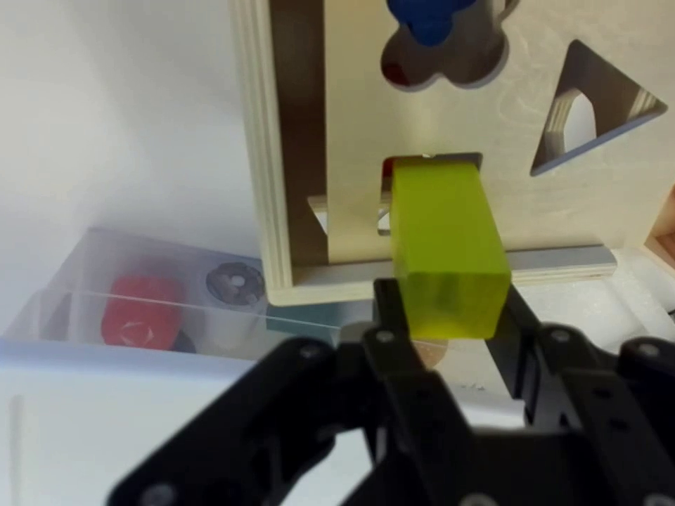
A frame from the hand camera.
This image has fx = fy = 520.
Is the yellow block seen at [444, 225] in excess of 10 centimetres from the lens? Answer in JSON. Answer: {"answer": true}
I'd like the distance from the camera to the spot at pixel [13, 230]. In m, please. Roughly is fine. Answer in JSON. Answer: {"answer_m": 0.34}
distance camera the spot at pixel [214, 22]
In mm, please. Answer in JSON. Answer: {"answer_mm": 265}
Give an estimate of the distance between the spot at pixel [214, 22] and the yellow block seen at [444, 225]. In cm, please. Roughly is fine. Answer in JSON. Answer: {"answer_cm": 18}
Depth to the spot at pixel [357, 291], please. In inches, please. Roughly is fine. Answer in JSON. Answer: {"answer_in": 8}
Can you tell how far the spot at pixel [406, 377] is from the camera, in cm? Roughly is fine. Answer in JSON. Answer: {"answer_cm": 10}
